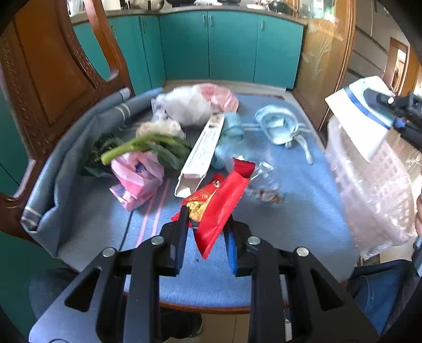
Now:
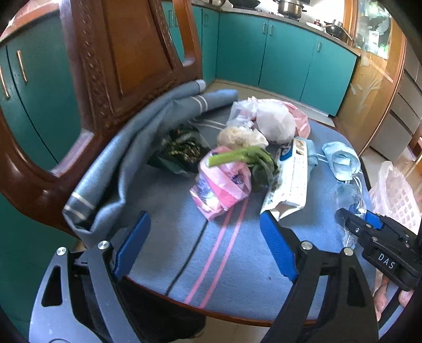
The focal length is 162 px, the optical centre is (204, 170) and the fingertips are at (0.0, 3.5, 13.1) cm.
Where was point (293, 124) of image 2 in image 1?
[206, 102]
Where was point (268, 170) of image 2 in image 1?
[166, 152]
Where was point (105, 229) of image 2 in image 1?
[53, 231]
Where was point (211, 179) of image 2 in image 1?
[118, 174]
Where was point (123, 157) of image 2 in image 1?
[57, 173]
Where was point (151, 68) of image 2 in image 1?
[74, 94]
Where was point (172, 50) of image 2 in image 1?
[92, 71]
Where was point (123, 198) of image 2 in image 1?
[57, 203]
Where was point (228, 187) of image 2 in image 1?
[130, 178]
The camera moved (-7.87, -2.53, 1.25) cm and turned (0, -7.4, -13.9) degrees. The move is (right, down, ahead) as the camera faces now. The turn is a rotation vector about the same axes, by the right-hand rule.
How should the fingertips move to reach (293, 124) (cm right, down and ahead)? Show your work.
Match in image 1: (206, 102)
Lens distortion: too large to triangulate
Estimated depth ≈ 20.6 cm
Right of the camera ≈ 13.2 cm
Down from the camera ≈ -6.8 cm
Offset = (right, down, depth) − fingertips = (13.2, -6.8, 20.6) − (0.0, 3.5, 13.1) = (13.2, -10.3, 7.5) cm
Between the fingers? no
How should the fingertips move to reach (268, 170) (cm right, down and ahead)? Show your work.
Match in image 1: (166, 152)
Lens distortion: small
Without the rotation = (166, 152) rotated by (0, 7.4, 13.9) degrees = (193, 146)
Shift in x = 193 − 268 = -75 px
Pixels from centre = 193 − 204 = -11 px
Depth = (focal length × move right − pixels from centre × move ahead) ÷ shift = (162 × (-7.87) − (-11) × 1.25) ÷ (-75) = (-1274.94 − (-13.75)) ÷ (-75) = -1261.19 ÷ (-75) = 16.8 cm
Right of the camera ≈ 7.0 cm
Down from the camera ≈ 0.1 cm
Offset = (right, down, depth) − fingertips = (7.0, 0.1, 16.8) − (0.0, 3.5, 13.1) = (7.0, -3.4, 3.7) cm
Between the fingers? no
